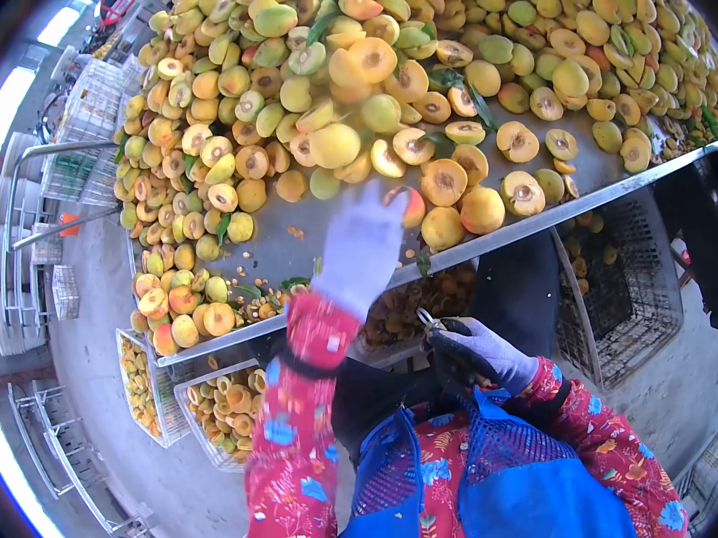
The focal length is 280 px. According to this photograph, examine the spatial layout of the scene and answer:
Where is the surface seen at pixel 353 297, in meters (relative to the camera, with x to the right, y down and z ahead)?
(-0.005, 0.026, 0.250)

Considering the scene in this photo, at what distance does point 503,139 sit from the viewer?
0.341m

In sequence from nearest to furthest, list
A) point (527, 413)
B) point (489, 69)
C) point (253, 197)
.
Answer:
point (527, 413)
point (489, 69)
point (253, 197)

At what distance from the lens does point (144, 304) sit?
449mm

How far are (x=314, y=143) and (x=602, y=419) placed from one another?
0.561m

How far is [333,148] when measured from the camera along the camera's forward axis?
36.4 cm

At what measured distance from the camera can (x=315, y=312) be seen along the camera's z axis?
0.254m

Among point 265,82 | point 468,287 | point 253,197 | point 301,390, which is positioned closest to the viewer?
point 301,390

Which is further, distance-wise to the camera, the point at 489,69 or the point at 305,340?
the point at 489,69

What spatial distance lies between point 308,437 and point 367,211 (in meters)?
0.254

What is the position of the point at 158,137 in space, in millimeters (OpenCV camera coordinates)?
(-410, -268, 400)

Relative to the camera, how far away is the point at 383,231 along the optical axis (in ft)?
0.887

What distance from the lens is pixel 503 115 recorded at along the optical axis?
1.201 feet

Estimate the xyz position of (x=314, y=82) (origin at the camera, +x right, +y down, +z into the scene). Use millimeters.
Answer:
(-70, -285, 346)

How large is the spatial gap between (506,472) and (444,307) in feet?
1.417

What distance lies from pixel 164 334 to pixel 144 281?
0.411 ft

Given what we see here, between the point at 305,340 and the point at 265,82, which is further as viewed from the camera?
the point at 265,82

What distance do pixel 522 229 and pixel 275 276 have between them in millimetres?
402

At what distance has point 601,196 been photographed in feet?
0.902

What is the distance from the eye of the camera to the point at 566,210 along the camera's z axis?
0.980 feet

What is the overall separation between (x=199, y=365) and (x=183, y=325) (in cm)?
74.7

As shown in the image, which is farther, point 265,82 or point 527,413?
point 265,82

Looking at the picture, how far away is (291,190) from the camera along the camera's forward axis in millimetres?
455
